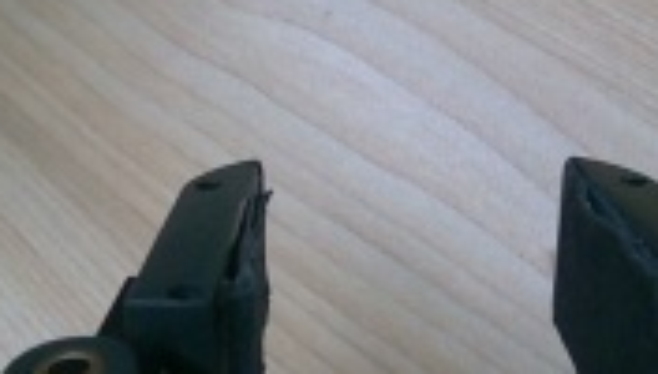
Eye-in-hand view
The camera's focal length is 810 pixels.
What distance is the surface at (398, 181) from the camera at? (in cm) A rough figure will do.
Close to 17 centimeters.
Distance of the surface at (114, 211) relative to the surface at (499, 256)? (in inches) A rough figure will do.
Approximately 3 inches.
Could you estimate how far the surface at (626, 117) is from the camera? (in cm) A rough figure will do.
Roughly 17 centimeters.
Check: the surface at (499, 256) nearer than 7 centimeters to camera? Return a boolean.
false
